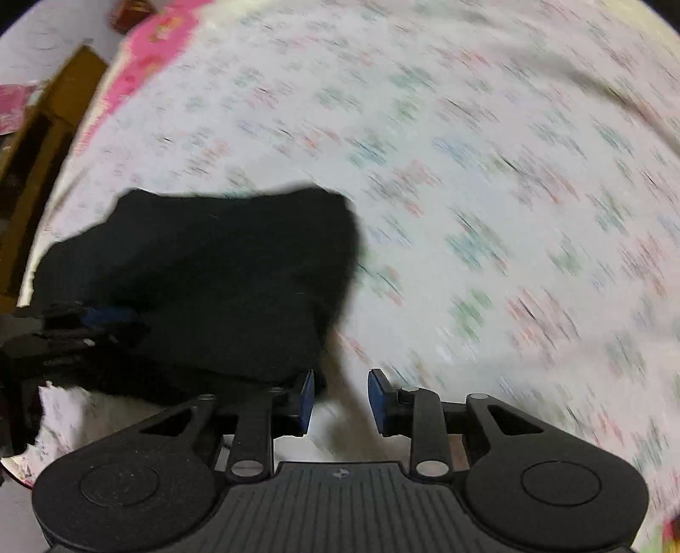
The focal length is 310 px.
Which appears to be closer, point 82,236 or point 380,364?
point 380,364

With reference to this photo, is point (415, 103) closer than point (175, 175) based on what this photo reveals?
Yes

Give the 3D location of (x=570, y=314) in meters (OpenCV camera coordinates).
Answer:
(0.164, 0.011, 0.184)

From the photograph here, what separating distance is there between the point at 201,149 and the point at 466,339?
0.356 meters

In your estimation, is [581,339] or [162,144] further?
[162,144]

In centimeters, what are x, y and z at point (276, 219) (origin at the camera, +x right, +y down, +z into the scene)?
(-5.5, -6.6, 24.9)

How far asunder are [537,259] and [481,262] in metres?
0.045

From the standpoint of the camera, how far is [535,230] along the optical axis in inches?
8.10

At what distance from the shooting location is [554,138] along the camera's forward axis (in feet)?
0.704

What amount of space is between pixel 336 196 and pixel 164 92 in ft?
1.512

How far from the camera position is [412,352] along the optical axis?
0.207 metres

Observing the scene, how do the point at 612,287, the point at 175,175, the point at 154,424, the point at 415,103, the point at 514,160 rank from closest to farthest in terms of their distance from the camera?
the point at 154,424
the point at 612,287
the point at 514,160
the point at 415,103
the point at 175,175

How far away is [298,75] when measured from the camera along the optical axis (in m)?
0.314

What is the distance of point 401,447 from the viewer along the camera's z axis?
0.624ft

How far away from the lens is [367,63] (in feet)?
0.963

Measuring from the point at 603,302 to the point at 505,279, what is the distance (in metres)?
0.086

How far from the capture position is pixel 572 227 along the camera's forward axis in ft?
0.644

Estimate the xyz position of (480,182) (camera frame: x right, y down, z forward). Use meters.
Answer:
(0.111, -0.096, 0.227)

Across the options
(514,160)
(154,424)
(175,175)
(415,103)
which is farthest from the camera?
(175,175)

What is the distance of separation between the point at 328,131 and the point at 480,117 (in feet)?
0.490

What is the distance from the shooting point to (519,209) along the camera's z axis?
8.39 inches

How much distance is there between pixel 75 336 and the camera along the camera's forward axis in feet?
0.578

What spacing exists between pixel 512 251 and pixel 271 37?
0.474 m
